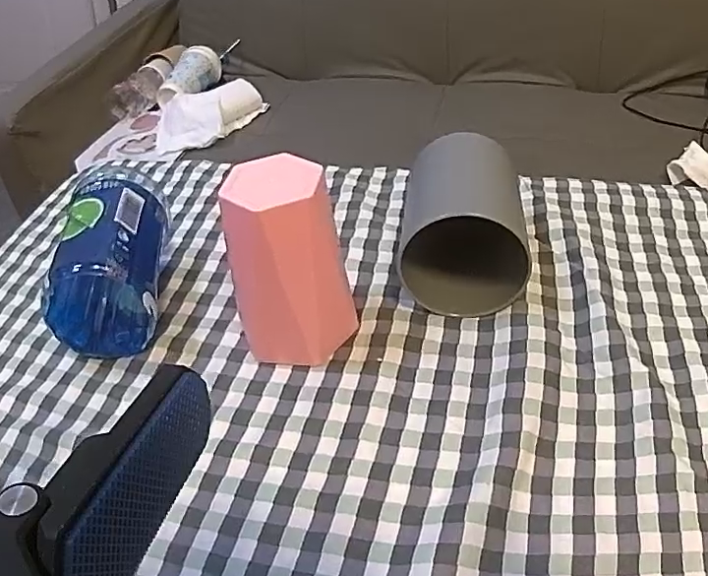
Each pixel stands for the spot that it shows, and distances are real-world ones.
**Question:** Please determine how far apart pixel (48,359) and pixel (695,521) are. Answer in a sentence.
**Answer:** From pixel (48,359) to pixel (695,521) it is 35.0 centimeters.

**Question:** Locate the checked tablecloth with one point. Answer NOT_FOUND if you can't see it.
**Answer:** (465,473)

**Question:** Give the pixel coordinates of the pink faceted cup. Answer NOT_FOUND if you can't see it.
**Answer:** (288,258)

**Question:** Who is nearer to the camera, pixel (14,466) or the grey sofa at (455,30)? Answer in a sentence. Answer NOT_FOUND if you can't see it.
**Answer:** Between pixel (14,466) and the grey sofa at (455,30), the one closer to the camera is pixel (14,466).

